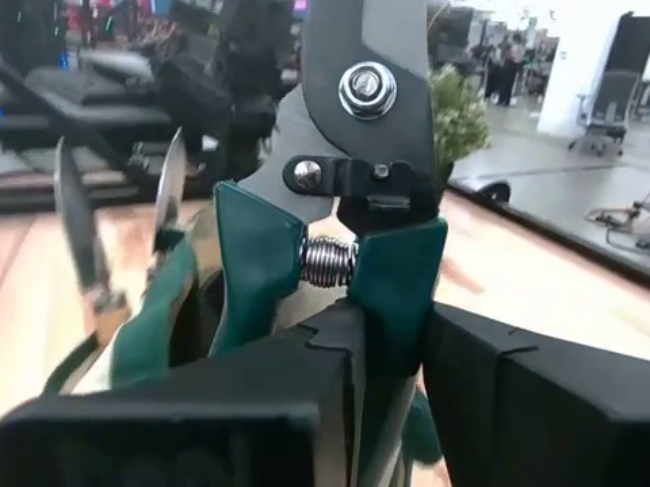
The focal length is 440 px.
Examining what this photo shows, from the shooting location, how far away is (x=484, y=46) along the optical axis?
480.5 centimetres

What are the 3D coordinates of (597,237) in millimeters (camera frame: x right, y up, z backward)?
(1920, 43, -2970)

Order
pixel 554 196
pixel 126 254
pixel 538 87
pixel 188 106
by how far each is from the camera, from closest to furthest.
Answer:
pixel 126 254 → pixel 188 106 → pixel 554 196 → pixel 538 87

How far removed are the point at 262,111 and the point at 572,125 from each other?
5571 mm

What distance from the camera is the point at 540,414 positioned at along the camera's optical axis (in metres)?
0.051

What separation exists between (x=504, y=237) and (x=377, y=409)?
60.6 centimetres

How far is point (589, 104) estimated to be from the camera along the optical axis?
198.60 inches

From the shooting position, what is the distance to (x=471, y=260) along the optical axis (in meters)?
0.563

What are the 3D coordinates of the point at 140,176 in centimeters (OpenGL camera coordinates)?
(-26.3, 9.6, -64.5)

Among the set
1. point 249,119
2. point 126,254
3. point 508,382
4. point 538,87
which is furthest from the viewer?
point 538,87

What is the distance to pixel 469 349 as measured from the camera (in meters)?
0.071

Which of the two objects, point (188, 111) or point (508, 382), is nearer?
point (508, 382)

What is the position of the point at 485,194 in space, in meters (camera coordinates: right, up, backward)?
(0.284, 0.087, -0.763)

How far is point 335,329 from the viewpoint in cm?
7.4

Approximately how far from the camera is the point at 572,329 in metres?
0.428

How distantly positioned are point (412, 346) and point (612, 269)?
58.8cm

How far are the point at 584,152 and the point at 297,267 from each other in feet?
18.955

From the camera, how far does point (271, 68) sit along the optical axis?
627 mm

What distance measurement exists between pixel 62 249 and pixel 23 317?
0.140 meters

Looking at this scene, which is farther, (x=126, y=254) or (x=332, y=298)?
(x=126, y=254)

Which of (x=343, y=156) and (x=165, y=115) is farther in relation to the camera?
(x=165, y=115)

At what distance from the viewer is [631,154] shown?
505.3 centimetres

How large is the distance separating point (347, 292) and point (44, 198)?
0.648m
